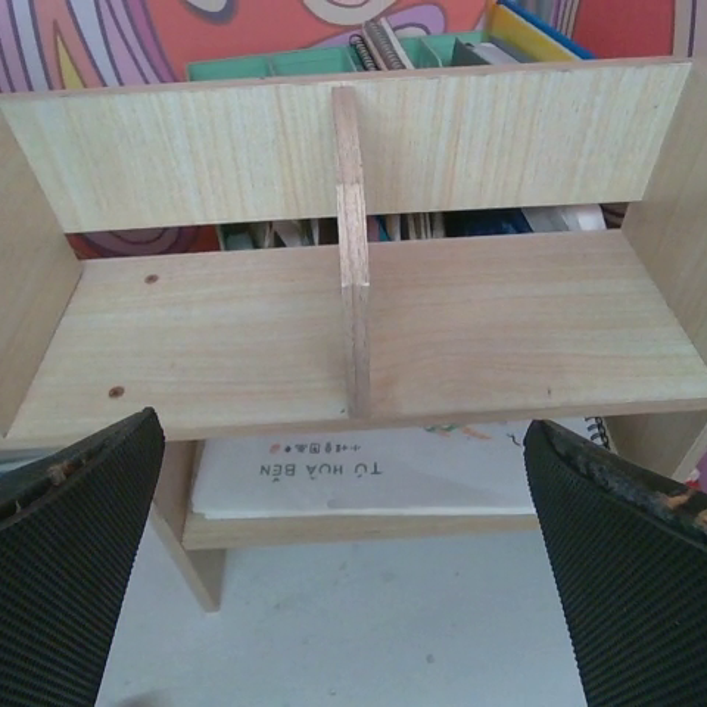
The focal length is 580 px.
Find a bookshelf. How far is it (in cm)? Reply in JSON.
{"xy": [647, 324], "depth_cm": 32.9}
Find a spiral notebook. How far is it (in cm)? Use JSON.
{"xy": [444, 470], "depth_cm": 39.7}
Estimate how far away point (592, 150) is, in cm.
33.6
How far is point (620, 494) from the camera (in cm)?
9.9
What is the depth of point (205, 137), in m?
0.322
